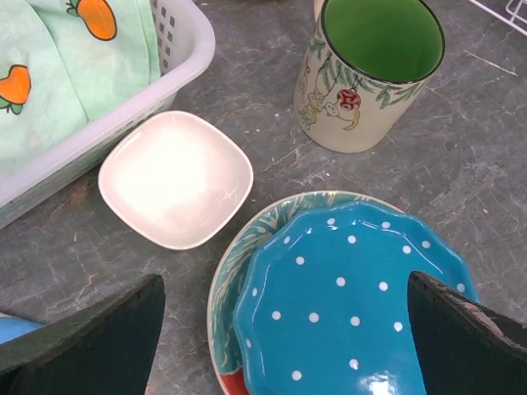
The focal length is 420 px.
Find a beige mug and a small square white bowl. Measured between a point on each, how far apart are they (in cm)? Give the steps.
Beige mug: at (375, 45), depth ≈ 38.2 cm
Small square white bowl: at (177, 172), depth ≈ 35.0 cm
Offset in the image plane ≈ 20.9 cm
Depth offset = 38.2 - 35.0 = 3.2 cm
Distance = √(offset in the image plane² + depth offset²) = √(20.9² + 3.2²) = 21.1 cm
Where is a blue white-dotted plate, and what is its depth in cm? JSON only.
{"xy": [321, 319], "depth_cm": 32.9}
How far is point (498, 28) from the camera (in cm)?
50.6
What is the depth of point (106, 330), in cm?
10.0
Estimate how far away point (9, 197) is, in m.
0.244
